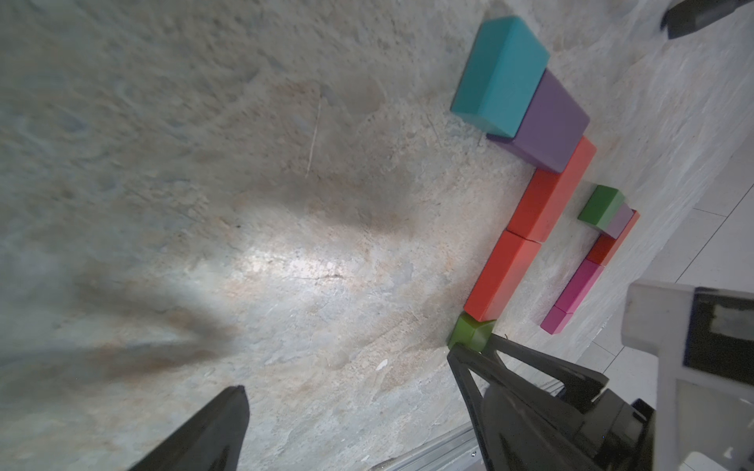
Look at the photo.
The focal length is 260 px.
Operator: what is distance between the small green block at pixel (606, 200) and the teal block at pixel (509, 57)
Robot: 19.3 centimetres
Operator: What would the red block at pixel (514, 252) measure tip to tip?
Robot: 5.9 centimetres
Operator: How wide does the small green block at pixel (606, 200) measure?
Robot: 2.7 centimetres
